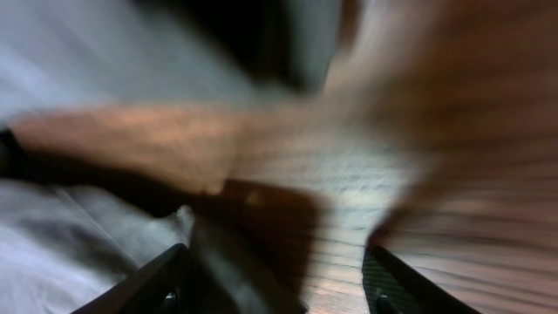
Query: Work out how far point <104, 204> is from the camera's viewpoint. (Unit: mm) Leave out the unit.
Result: 139
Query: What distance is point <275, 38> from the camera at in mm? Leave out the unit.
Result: 69
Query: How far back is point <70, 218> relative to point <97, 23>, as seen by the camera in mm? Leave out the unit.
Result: 62
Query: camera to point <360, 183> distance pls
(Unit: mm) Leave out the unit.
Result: 86
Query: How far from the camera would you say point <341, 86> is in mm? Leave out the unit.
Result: 73
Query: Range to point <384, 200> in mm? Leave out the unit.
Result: 85
